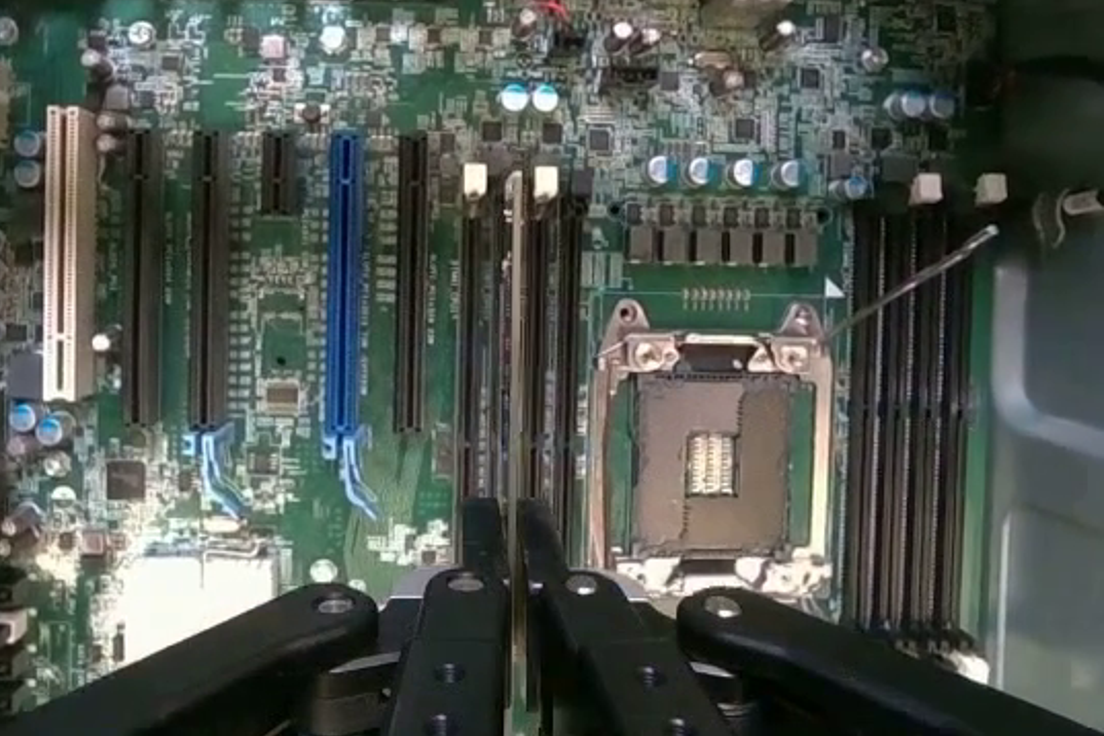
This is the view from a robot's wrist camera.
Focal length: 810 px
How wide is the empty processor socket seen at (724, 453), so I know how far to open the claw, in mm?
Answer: 48 mm
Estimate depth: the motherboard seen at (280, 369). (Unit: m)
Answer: 0.251 m
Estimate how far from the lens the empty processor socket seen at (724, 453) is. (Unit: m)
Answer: 0.254 m
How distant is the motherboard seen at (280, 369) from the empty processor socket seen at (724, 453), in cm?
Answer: 14.2 cm
